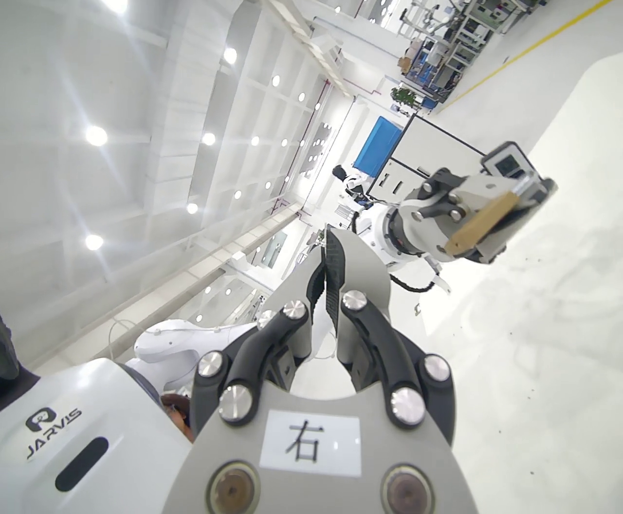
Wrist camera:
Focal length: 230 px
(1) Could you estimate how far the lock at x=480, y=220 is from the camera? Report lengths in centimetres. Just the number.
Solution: 12.9
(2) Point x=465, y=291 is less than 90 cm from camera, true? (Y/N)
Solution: Y
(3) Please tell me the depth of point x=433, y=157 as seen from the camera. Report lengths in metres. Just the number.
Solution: 1.776
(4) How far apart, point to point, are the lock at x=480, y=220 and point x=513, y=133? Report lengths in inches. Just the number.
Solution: 98.5
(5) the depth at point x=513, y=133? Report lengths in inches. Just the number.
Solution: 73.0
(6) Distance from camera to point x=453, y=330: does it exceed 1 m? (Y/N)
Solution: N
